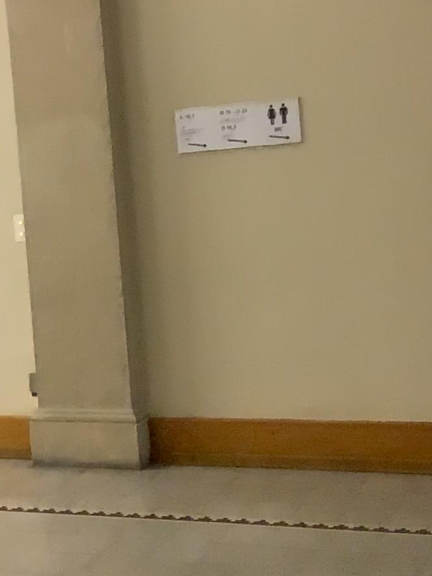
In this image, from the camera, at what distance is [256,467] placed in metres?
4.97

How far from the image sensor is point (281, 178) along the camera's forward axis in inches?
192

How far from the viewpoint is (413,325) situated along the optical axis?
475 cm

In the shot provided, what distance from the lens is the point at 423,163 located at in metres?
4.64

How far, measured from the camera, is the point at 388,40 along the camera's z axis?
4.62 meters

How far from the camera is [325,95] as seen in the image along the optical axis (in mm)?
4755

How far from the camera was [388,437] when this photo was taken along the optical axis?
483cm
